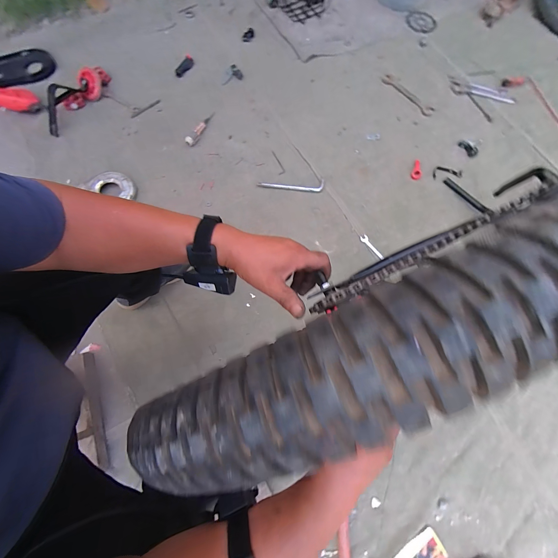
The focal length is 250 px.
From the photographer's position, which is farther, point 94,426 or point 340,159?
point 340,159

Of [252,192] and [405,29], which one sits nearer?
[252,192]

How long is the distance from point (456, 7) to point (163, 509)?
1940 millimetres

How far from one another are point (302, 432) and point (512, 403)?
964 mm

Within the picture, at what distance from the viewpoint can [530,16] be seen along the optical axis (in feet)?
3.717

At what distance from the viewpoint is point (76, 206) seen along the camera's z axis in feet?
0.884

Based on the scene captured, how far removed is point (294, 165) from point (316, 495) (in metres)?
0.960

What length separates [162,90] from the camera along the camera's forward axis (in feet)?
3.504

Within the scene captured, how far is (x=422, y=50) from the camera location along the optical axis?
1092 millimetres

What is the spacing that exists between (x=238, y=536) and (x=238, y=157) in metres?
1.010

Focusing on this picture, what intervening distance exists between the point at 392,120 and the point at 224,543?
1.266 meters

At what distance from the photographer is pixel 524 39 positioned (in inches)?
43.34

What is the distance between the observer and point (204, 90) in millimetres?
1038

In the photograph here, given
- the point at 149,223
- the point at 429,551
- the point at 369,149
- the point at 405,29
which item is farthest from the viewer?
the point at 405,29

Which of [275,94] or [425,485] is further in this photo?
[275,94]

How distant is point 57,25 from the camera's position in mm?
1108

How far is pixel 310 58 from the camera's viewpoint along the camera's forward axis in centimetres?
107.0

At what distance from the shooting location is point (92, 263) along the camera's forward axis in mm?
306

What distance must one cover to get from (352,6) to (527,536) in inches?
78.51

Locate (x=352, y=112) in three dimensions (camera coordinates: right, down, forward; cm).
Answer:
(29.9, -67.8, 101.5)

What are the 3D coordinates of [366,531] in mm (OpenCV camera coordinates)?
(224, 646, 639)

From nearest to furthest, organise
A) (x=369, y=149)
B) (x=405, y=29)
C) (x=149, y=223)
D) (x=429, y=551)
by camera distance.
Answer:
(x=149, y=223), (x=429, y=551), (x=369, y=149), (x=405, y=29)

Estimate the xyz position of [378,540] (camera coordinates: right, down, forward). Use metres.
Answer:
(0.252, 0.664, 0.635)
